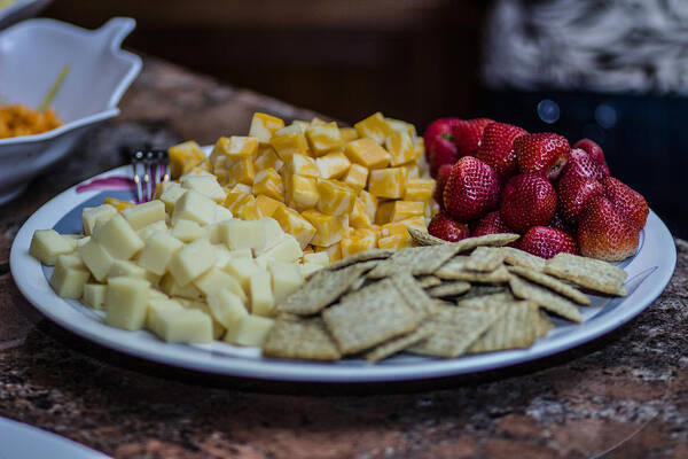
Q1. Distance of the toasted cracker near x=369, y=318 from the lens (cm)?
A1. I'd estimate 53.3 cm.

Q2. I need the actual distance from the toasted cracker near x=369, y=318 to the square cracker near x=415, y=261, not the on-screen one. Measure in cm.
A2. Just about 5.5 cm.

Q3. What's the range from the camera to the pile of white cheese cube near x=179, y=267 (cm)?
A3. Around 55.9 cm.

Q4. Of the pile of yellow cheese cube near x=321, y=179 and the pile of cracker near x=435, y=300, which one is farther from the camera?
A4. It would be the pile of yellow cheese cube.

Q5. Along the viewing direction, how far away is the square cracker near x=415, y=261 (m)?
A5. The square cracker near x=415, y=261 sits about 0.574 m away.

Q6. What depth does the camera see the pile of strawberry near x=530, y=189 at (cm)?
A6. I'd estimate 63.7 cm.

